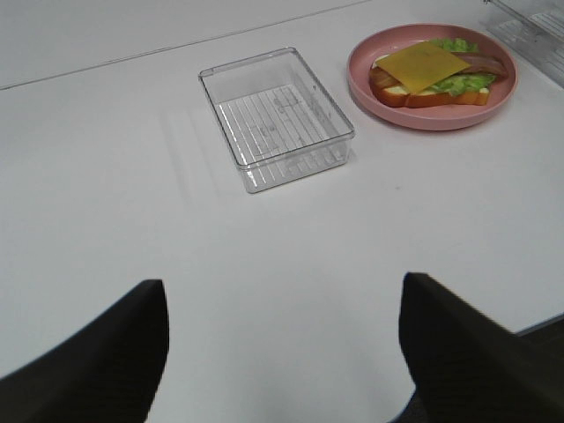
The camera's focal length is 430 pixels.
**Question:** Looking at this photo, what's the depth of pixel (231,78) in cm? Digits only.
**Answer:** 57.4

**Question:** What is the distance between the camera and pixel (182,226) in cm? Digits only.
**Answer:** 45.6

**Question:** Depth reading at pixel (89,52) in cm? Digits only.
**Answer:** 69.5

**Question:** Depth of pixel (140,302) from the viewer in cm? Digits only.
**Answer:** 10.1

